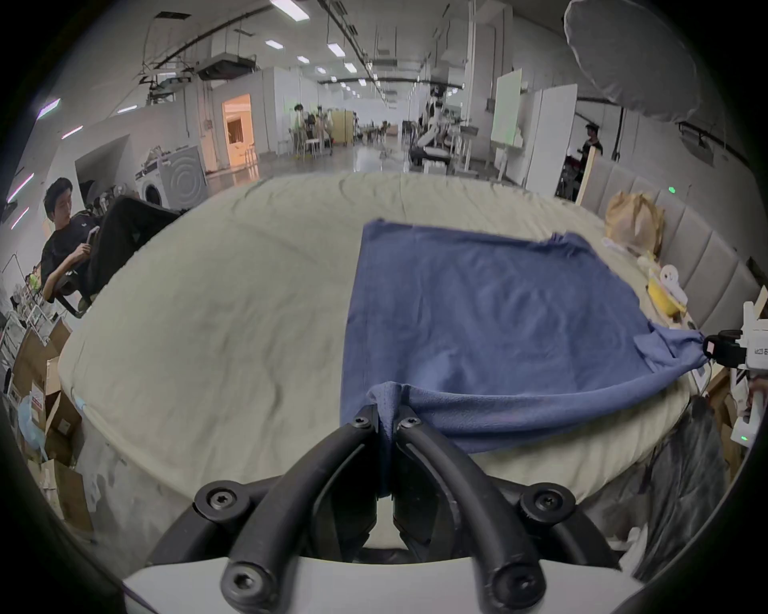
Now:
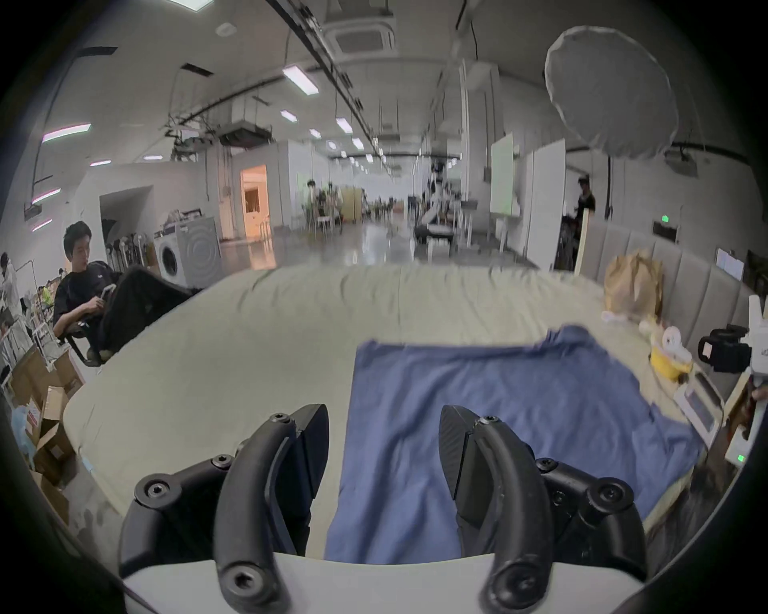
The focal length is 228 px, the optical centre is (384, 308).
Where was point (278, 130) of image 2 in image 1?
[262, 58]
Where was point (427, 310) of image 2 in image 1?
[430, 204]
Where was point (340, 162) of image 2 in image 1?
[330, 86]
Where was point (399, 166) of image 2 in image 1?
[394, 91]
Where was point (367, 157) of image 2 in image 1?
[360, 81]
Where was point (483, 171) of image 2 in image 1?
[486, 101]
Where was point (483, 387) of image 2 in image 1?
[494, 265]
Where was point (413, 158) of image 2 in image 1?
[410, 84]
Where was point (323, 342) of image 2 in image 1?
[325, 225]
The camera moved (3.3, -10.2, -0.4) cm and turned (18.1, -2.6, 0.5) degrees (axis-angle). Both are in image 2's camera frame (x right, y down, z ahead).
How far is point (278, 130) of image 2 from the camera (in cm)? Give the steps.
Match in image 1: (262, 58)
Lens distortion: too large to triangulate
Depth: about 517.4 cm
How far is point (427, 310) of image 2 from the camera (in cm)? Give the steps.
Match in image 1: (430, 204)
Lens distortion: too large to triangulate
Depth: about 64.2 cm
